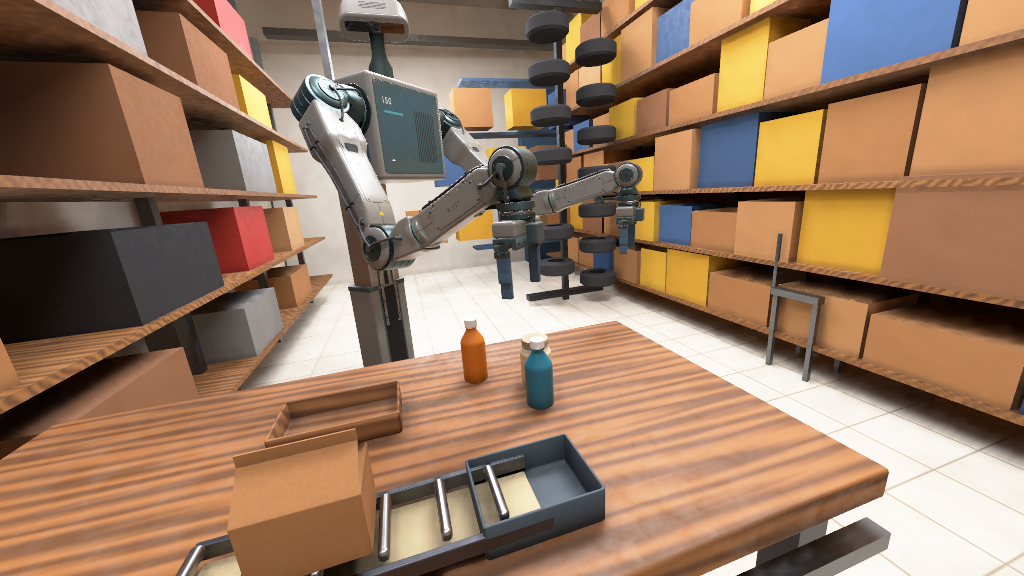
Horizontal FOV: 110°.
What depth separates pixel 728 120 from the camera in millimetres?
2470

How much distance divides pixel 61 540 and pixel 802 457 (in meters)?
1.064

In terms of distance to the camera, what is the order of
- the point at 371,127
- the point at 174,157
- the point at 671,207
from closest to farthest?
the point at 371,127 → the point at 174,157 → the point at 671,207

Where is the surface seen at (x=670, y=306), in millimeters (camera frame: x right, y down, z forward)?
(1574, 184, 3606)

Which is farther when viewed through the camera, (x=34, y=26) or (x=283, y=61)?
(x=283, y=61)

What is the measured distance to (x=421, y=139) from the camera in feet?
3.642

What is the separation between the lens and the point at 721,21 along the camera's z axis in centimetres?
235.7

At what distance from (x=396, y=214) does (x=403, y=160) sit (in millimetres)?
4973

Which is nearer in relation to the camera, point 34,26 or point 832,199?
point 34,26

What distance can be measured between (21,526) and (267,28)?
5816 mm

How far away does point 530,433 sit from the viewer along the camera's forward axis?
0.650 meters

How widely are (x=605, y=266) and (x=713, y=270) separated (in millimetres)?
1472

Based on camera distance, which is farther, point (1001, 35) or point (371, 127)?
point (1001, 35)

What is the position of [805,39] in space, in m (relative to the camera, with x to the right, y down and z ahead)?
(1.576, -1.334, 1.950)

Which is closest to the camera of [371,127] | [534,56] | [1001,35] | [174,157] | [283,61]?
[371,127]

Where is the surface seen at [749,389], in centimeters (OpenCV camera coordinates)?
(138.1, 59.0, 211.1)

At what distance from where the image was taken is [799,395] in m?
2.021

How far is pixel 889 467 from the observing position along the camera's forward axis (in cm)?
149.6

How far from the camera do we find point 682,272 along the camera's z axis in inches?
119.66

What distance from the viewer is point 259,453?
0.379m

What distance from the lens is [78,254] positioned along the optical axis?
1.260 m

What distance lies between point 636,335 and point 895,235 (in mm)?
1600

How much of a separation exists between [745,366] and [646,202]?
5.360 feet
